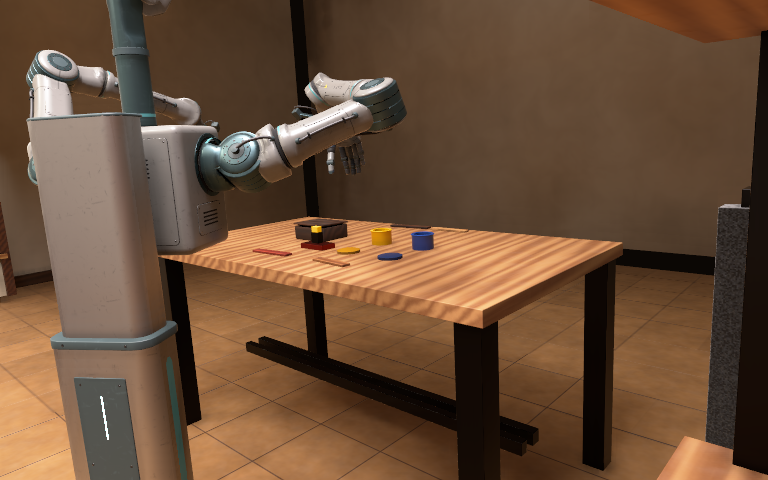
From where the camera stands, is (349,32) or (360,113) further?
(349,32)

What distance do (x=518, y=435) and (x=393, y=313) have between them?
195.1cm

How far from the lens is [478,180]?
19.371 ft

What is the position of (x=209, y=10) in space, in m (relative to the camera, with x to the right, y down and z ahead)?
(-1.883, -2.477, 5.879)

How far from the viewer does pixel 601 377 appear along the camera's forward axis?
67.31 inches

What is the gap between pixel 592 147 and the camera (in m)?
5.02

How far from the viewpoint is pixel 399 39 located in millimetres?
6302

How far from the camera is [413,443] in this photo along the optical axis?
1981 mm

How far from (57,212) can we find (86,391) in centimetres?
31.8

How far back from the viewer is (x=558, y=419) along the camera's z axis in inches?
82.35

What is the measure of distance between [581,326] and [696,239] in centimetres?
218.1

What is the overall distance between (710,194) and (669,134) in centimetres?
59.3

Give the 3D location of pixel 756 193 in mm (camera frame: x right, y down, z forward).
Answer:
(503, -63, 736)

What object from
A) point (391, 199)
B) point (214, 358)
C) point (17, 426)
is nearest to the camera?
point (17, 426)

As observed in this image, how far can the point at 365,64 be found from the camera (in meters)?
6.72

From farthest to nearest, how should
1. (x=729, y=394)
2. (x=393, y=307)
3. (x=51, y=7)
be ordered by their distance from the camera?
(x=51, y=7) → (x=393, y=307) → (x=729, y=394)

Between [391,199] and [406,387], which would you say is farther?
[391,199]

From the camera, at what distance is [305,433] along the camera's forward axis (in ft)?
6.86

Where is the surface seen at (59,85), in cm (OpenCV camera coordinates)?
(-73.8, -35.2, 124.0)

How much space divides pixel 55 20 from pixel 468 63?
390.9 cm

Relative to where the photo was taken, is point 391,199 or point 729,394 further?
point 391,199

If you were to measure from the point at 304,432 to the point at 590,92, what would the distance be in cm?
415.0

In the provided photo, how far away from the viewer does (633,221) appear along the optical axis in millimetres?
4885
